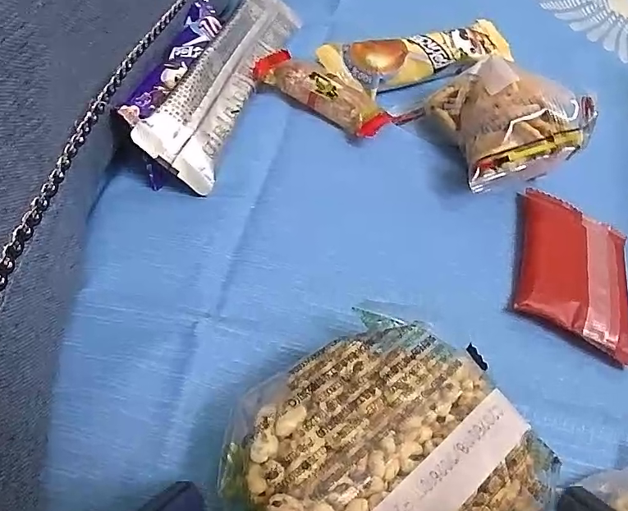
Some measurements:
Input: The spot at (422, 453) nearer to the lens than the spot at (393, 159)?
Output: Yes
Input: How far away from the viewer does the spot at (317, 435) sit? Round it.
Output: About 15 cm
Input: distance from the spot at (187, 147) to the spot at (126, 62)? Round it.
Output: About 4 cm
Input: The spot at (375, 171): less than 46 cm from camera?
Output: Yes
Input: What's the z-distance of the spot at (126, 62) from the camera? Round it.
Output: About 22 cm
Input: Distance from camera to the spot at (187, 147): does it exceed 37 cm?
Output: No
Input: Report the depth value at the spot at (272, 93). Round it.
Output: About 29 cm
